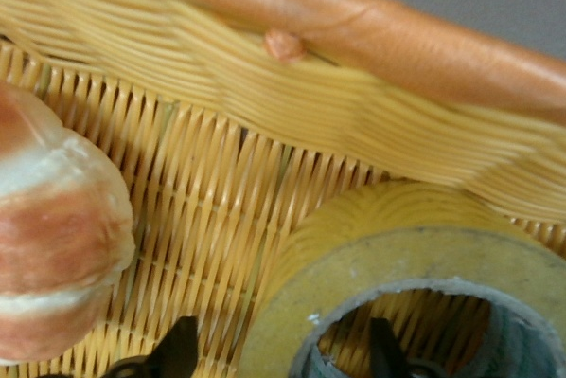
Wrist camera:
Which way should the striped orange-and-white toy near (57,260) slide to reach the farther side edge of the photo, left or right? right
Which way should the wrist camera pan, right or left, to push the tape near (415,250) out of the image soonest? left
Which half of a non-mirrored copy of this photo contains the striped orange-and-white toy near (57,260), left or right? left
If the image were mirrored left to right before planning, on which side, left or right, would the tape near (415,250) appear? left
